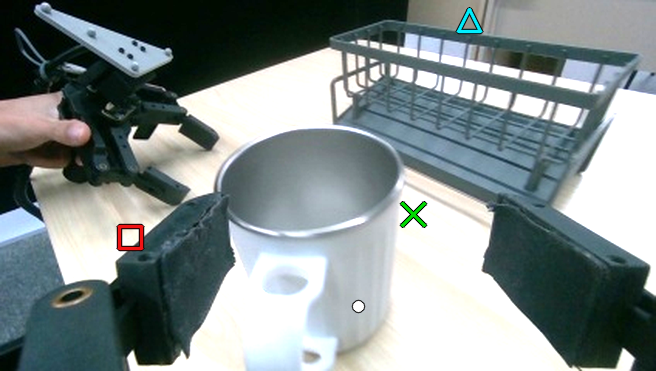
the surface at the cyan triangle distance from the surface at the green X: 1675 millimeters
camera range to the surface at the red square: 277 millimeters
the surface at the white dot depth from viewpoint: 160 millimeters
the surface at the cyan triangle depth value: 1605 millimeters
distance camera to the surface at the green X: 275 millimeters
